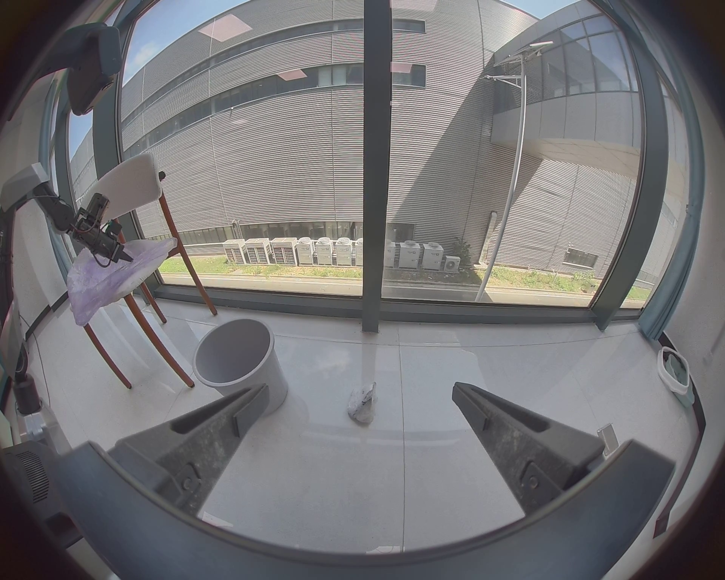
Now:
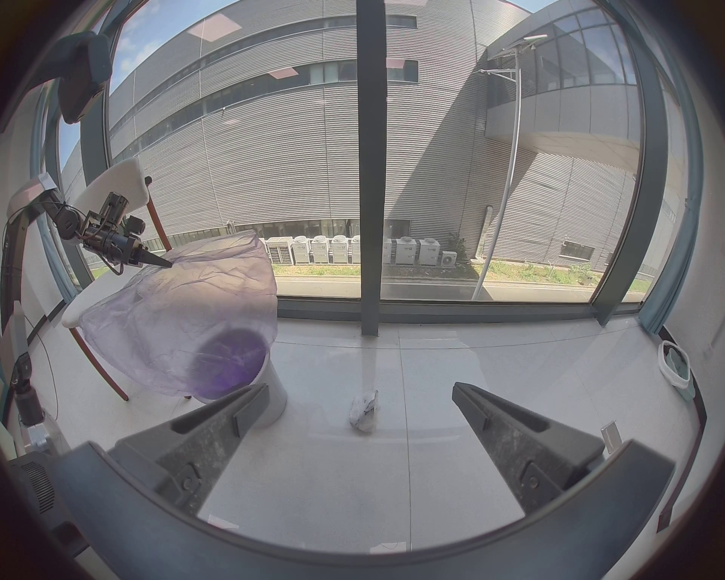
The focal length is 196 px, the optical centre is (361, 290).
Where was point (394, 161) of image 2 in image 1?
[399, 165]
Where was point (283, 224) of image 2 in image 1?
[287, 224]
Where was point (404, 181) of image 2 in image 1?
[409, 185]
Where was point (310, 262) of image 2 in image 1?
[314, 263]
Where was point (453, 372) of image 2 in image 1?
[453, 371]
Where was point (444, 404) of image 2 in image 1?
[443, 402]
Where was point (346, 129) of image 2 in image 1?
[352, 132]
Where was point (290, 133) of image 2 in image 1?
[298, 134]
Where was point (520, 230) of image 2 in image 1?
[524, 236]
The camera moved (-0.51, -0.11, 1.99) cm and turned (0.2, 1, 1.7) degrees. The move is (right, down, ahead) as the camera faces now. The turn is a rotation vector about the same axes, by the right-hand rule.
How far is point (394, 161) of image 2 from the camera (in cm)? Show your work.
Same point in image 1: (399, 165)
Lens distortion: too large to triangulate
Depth by eye ≈ 55.8 cm
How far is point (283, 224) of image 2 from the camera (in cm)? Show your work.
Same point in image 1: (287, 224)
Lens distortion: small
With the camera's turn undone = (287, 224) rotated by (-0.2, -1, -1.7) degrees = (281, 227)
Parallax in y = 227 − 224 = 3 px, too small to triangulate
Depth by eye ≈ 71.0 cm
